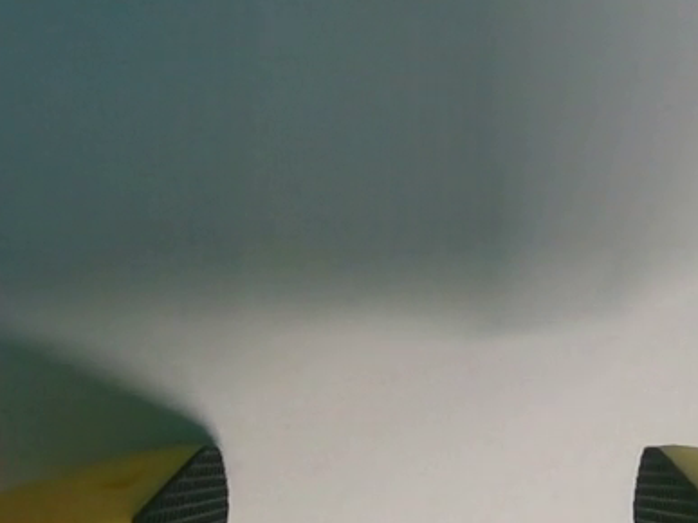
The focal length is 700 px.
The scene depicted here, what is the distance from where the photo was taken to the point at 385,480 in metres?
0.109

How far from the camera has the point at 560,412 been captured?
4.53 inches

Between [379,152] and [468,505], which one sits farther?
[468,505]

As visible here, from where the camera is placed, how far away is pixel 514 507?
12.4 cm

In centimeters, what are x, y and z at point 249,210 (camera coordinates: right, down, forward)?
(-1.1, -0.6, 7.9)

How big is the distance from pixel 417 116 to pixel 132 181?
0.032m

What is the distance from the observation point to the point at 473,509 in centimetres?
12.0

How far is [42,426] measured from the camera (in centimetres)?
8.5

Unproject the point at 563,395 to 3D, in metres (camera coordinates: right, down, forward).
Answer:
(0.035, 0.022, 0.113)

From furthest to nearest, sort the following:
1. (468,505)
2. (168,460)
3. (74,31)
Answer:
(468,505), (168,460), (74,31)

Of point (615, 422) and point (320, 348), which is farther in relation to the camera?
point (615, 422)

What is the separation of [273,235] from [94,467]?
33 mm

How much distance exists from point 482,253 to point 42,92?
0.180 feet

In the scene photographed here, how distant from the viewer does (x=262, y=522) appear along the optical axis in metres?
0.105

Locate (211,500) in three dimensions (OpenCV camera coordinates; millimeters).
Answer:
(-17, 30, 93)

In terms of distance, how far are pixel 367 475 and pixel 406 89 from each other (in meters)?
0.059

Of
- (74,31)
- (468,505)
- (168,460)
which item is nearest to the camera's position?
(74,31)

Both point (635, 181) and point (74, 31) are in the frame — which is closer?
point (74, 31)

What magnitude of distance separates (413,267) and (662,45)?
0.141 ft

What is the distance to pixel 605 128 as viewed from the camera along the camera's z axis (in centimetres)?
8.9

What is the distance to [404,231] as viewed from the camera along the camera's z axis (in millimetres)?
87

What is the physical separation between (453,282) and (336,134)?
28mm

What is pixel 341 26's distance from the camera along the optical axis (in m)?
0.072
